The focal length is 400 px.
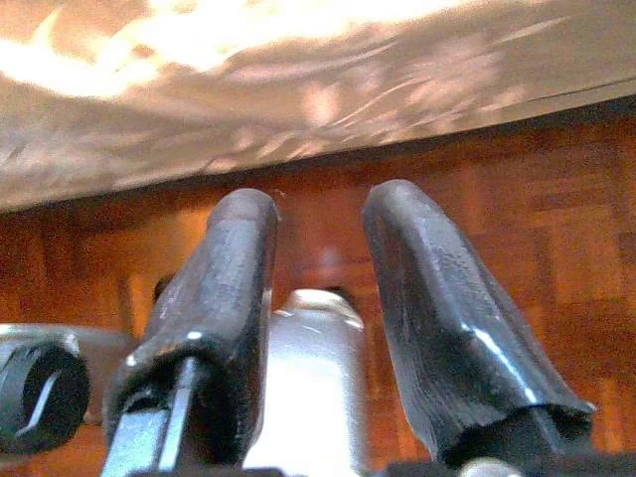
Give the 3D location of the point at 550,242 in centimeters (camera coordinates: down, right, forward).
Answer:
(1.5, 41.7, 69.6)

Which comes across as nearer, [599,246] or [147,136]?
[147,136]

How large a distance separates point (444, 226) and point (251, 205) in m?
0.04

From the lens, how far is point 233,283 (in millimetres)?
62

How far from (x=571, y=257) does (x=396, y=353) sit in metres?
0.75

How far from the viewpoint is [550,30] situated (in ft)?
1.07

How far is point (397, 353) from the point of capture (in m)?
0.08

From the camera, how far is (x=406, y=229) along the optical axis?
73 mm

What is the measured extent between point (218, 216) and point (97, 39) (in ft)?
0.94

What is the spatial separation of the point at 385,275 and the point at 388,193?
18 mm

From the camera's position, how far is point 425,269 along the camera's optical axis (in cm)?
6.4

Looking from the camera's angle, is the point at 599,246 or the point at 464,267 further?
the point at 599,246

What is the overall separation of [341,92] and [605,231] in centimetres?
59.2

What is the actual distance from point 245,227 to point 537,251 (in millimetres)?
746

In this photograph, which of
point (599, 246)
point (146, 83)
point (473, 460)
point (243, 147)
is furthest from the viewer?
point (599, 246)

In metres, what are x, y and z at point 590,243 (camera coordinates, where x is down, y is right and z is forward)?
(0.017, 0.486, 0.690)

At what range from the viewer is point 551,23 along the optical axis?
32.0 cm

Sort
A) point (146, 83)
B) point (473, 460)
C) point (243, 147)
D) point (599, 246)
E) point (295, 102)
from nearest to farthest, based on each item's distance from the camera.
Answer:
point (473, 460) < point (146, 83) < point (295, 102) < point (243, 147) < point (599, 246)

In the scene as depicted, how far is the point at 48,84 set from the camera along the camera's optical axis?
313 millimetres

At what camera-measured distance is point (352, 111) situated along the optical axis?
407 mm

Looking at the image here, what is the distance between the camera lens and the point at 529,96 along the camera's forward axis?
0.42 meters

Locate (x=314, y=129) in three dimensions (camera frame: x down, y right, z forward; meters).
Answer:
(-0.113, 0.000, 0.429)

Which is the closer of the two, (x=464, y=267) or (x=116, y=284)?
(x=464, y=267)
